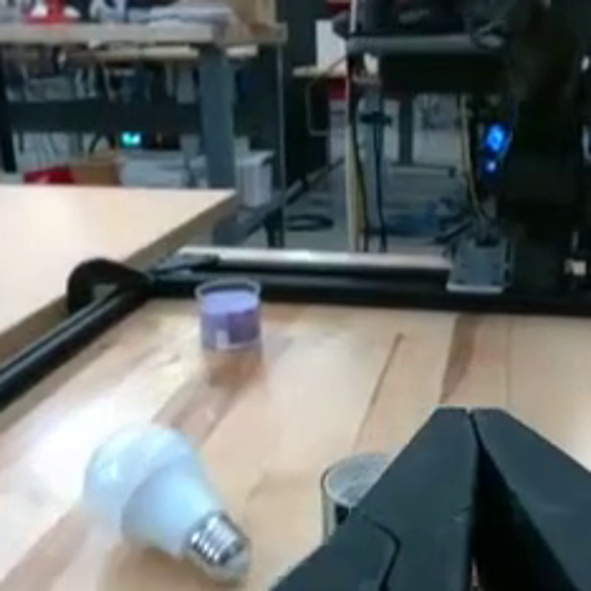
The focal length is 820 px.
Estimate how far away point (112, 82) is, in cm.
300.6
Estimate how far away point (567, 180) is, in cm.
68.7
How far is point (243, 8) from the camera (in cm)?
267.7
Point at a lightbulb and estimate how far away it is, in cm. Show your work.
Location: (150, 493)
Edge pixels: (91, 458), (234, 523)
Span in the image = sqrt((234 - 91)^2 + (523 - 458)^2) = 157 px
Actual span ≈ 7.6 cm
Distance = focal length * actual span / span in the image = 820 * 7.6 / 157 = 39.7 cm
